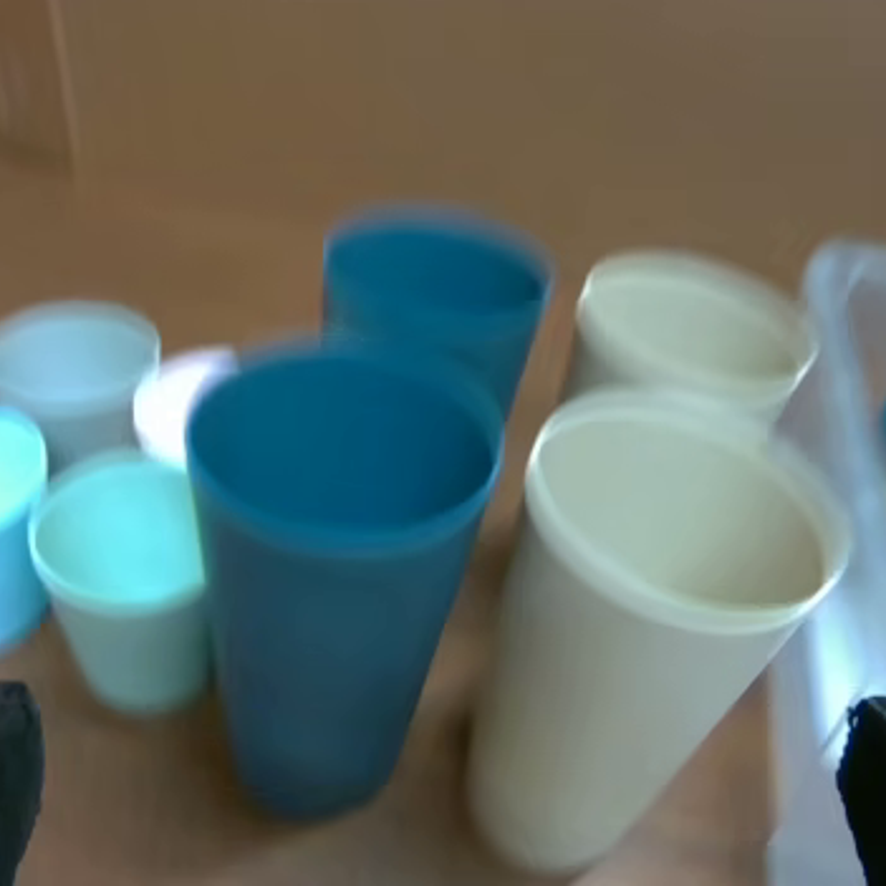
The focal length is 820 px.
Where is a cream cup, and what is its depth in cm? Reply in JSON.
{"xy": [662, 619], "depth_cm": 20.7}
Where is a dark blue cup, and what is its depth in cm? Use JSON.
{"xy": [339, 559], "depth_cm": 20.8}
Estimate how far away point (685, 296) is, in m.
0.351
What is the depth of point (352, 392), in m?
0.276
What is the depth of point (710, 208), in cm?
61.9
